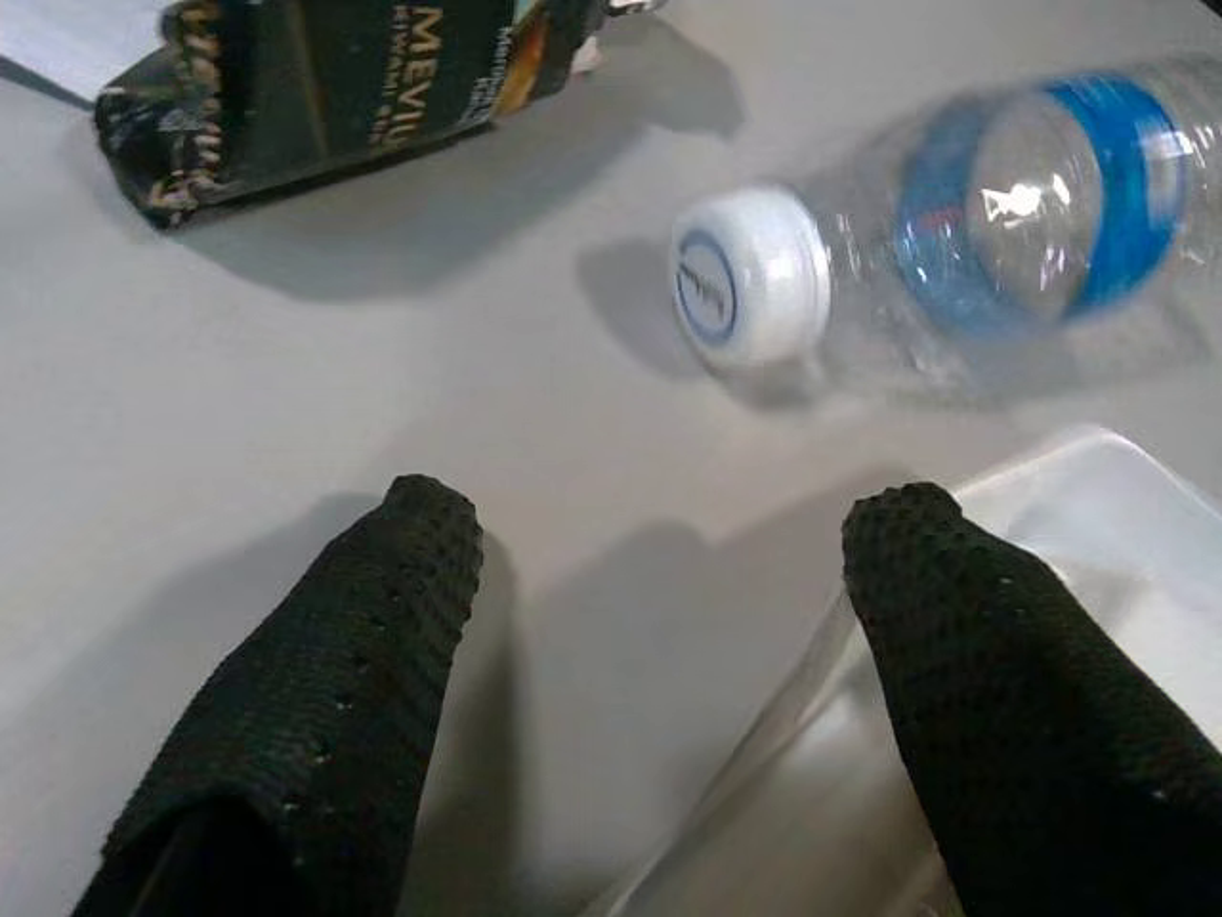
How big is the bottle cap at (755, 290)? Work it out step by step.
Actual size ≈ 3.1 cm
Endpoints: (723, 193), (780, 364)
Size in the image = sqrt((780 - 723)^2 + (364 - 193)^2) = 180 px
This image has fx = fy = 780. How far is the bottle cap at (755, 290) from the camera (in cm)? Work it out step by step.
Distance from the camera = focal length * actual size / size in the image = 780 * 3.1 / 180 = 13.4 cm
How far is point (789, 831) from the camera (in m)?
0.103
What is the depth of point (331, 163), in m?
0.124
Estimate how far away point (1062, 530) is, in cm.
14.8
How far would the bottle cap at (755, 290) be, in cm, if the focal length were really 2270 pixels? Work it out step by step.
Distance from the camera = focal length * actual size / size in the image = 2270 * 3.1 / 180 = 39.1 cm
